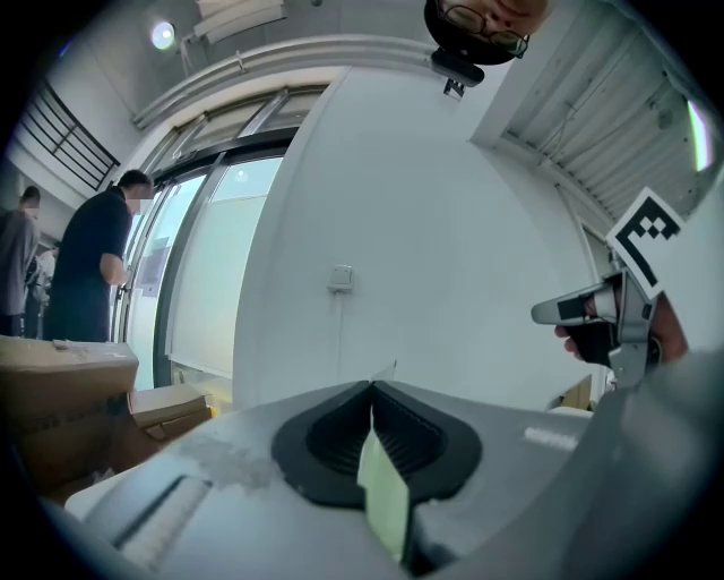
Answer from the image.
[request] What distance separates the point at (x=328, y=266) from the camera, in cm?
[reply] 61.0 centimeters, roughly.
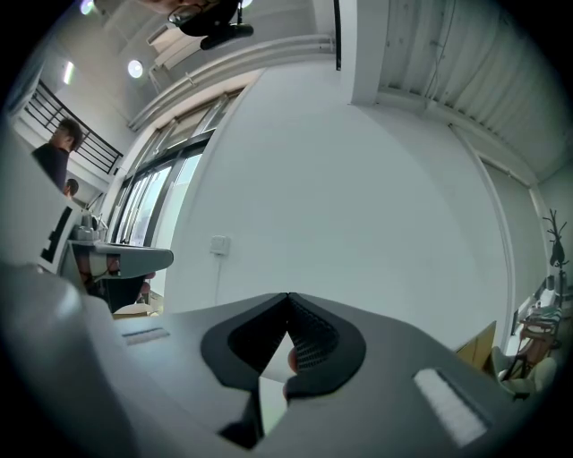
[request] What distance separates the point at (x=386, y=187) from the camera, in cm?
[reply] 55.5 centimeters, roughly.
